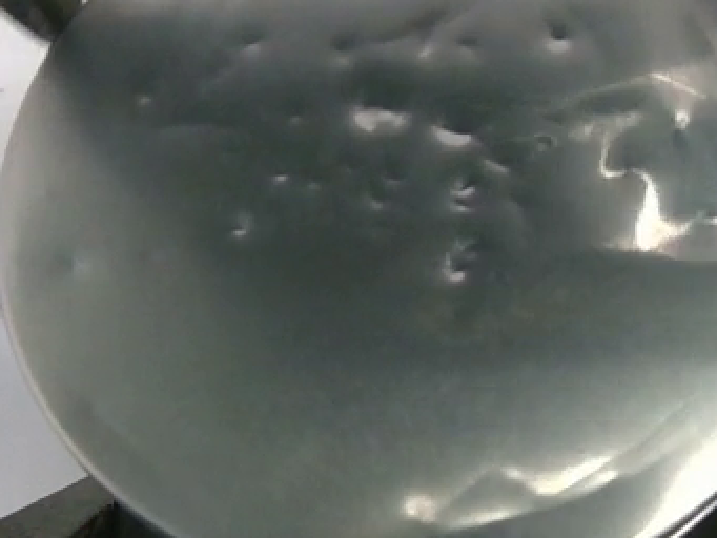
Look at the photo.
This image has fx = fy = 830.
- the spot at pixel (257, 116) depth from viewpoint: 0.083 m
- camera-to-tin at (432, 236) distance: 0.075 m
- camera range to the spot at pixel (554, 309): 0.071 m
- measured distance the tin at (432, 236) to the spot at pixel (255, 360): 0.019 m
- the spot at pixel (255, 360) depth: 0.073 m
